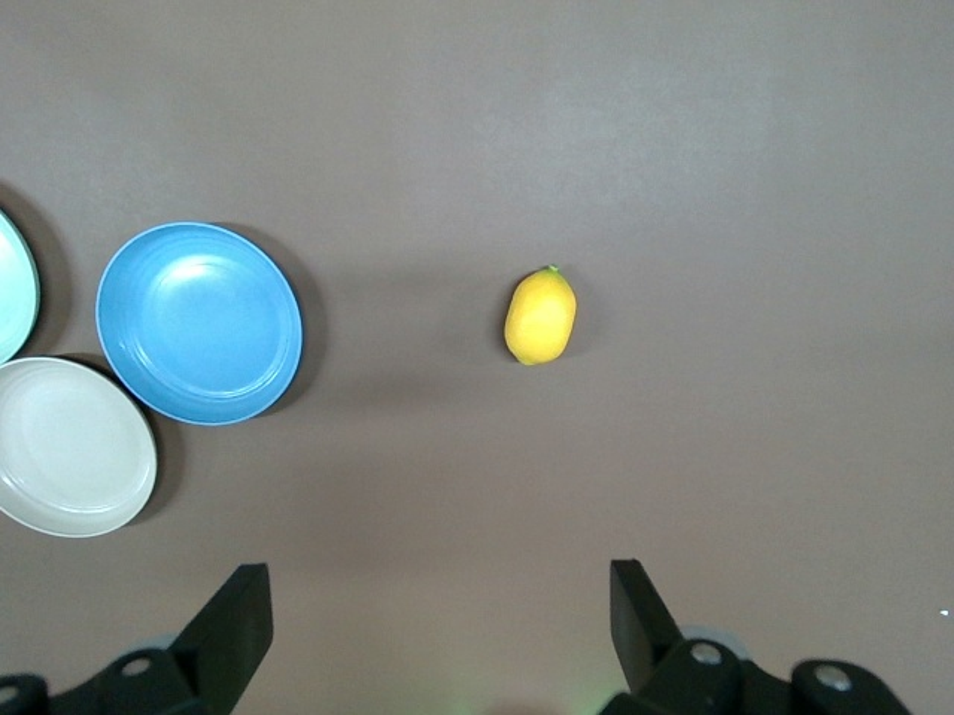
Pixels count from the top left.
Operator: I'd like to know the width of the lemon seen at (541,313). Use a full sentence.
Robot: The true width of the lemon seen at (541,313) is 5.6 cm.
